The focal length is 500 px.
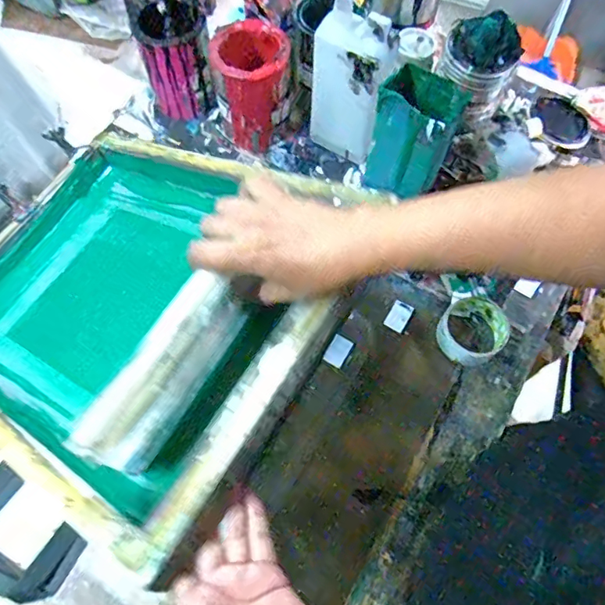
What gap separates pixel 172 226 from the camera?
25.21 inches

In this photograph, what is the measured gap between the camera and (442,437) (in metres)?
0.64

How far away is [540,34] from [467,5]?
1.349 feet

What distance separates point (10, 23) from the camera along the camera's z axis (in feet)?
6.88

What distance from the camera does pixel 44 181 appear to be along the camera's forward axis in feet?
2.89

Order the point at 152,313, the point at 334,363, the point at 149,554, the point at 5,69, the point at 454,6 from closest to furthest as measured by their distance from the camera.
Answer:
the point at 149,554
the point at 152,313
the point at 334,363
the point at 5,69
the point at 454,6

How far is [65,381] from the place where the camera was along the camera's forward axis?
0.56m

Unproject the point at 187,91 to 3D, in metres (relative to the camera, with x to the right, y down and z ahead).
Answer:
(-0.184, -0.337, 0.791)

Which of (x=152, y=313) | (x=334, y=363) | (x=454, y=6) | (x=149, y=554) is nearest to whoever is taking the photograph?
(x=149, y=554)

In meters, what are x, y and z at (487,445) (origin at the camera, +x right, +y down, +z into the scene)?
(0.233, 0.180, 0.626)

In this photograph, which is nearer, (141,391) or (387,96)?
(141,391)

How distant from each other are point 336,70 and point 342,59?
2.4 centimetres

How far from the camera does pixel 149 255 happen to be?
0.64 m

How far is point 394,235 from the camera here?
1.219ft

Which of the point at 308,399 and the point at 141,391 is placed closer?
the point at 141,391

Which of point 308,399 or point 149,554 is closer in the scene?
point 149,554

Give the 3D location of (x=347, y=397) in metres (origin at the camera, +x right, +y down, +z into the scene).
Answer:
(0.059, 0.126, 0.657)

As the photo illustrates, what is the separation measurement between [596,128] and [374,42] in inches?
17.97

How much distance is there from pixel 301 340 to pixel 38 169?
27.23 inches

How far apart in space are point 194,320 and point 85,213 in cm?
40.9

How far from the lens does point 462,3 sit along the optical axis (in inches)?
79.18

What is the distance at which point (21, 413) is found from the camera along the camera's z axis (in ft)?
1.75

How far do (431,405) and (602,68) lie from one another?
1.44 meters
